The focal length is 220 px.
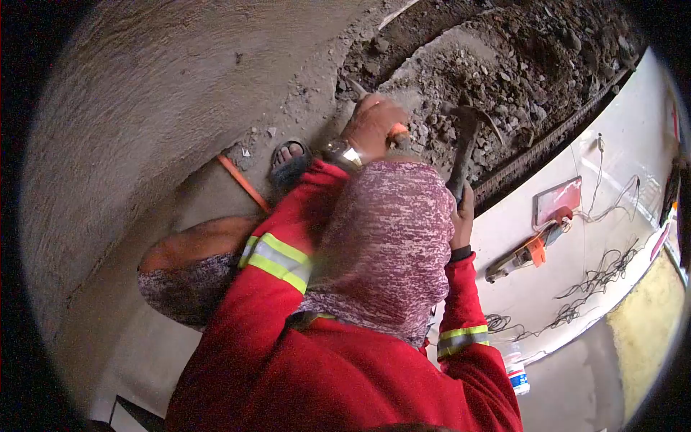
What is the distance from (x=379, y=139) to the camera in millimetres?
345

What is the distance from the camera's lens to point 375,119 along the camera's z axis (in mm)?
331

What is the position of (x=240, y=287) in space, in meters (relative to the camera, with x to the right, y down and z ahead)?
(-0.154, 0.092, 0.251)

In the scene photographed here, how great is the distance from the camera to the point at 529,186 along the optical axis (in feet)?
1.490

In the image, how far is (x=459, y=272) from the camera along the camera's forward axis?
364 millimetres

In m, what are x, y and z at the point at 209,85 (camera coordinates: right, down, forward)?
(-0.178, -0.158, 0.186)

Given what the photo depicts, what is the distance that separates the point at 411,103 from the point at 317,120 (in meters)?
0.224

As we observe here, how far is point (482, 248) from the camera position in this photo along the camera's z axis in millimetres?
585

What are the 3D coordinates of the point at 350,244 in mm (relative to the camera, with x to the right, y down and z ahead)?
(-8, 28, 228)

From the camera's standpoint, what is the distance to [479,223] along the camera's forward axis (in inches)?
21.30

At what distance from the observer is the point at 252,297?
253 millimetres

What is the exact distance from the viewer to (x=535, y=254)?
0.519m

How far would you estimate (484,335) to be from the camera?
1.075 ft
